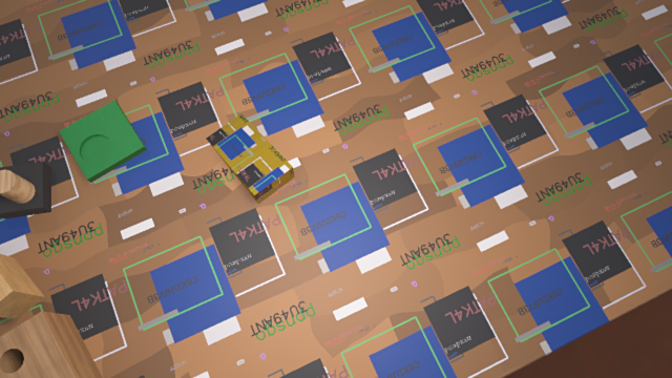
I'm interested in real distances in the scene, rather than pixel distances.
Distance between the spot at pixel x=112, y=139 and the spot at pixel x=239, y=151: 19.3 cm
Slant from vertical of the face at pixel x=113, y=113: 89°
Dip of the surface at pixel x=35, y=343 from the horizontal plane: 0°
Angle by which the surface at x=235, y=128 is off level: 18°
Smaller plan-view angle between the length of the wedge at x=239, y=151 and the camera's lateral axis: 51°
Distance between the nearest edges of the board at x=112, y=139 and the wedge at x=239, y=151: 8.9 cm
